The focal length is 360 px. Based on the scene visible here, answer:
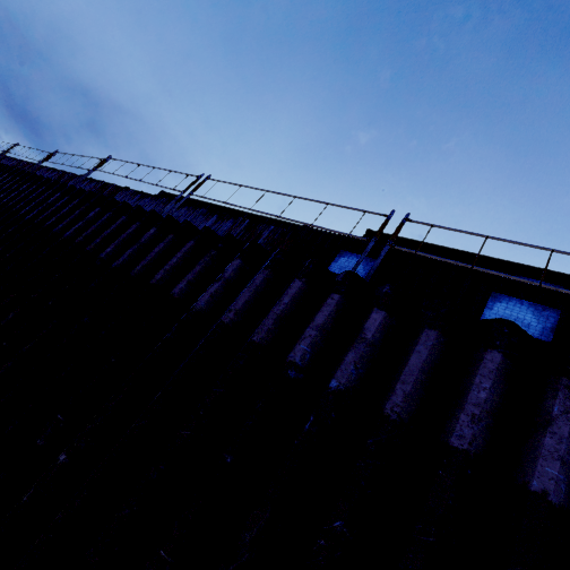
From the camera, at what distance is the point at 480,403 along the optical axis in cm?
298

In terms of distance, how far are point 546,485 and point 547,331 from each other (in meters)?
3.84

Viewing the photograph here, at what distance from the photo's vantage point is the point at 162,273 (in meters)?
5.07

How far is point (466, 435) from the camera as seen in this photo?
9.41ft

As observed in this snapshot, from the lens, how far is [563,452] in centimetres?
267

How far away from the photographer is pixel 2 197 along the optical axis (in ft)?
29.9

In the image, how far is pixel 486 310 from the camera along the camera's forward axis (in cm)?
615

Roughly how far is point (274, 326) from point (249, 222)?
5.85 m

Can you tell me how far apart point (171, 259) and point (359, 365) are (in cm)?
314

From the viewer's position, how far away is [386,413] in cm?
311

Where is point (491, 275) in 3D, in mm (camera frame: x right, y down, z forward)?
(3534, -184, 6517)

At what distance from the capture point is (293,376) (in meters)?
3.58

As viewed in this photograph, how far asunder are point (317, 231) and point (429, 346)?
17.8 ft

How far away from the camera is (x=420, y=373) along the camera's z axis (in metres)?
3.26

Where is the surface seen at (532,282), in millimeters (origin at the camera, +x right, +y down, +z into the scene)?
(2504, -41, 3891)

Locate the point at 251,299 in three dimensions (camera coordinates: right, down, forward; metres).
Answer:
(-0.41, 0.16, 4.34)
